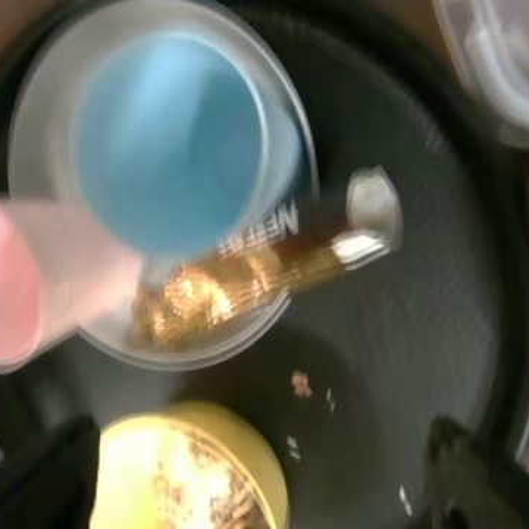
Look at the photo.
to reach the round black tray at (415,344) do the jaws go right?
Yep.
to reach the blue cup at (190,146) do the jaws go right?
Nope.
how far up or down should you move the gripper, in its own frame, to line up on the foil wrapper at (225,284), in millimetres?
It's 33 millimetres down in the gripper's frame.
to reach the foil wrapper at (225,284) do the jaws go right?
Nope.
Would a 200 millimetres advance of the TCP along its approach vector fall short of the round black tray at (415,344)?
Nope.
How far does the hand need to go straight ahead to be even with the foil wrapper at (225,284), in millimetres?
About 131 millimetres, forward only.
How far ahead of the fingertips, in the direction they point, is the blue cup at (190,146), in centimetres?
Looks like 9.8 centimetres.
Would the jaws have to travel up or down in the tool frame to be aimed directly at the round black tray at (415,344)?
It's down in the gripper's frame.
